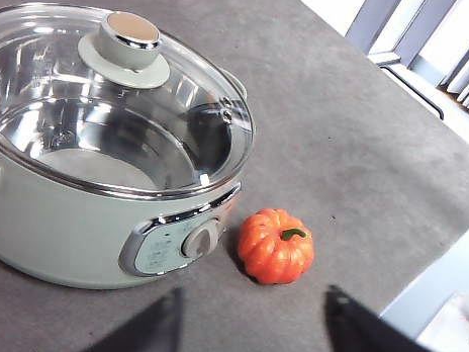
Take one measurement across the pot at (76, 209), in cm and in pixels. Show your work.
Actual size ≈ 22.2 cm
Edges: (31, 276), (136, 14)
Apparent size = √((136 − 31)² + (276 − 14)²) = 282 px
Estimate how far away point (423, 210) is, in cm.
70.7
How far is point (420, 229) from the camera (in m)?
0.671
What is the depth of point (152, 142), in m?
0.498
